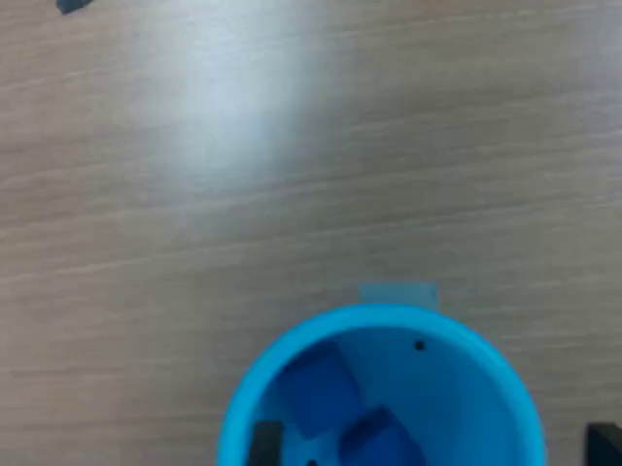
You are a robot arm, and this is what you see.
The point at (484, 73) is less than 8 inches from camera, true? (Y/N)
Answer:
N
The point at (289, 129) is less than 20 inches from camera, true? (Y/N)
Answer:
Y
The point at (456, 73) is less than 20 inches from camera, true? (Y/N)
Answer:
Y
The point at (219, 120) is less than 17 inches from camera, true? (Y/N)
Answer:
Y
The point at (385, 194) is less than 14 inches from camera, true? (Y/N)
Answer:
Y
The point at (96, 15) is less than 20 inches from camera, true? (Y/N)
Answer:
Y
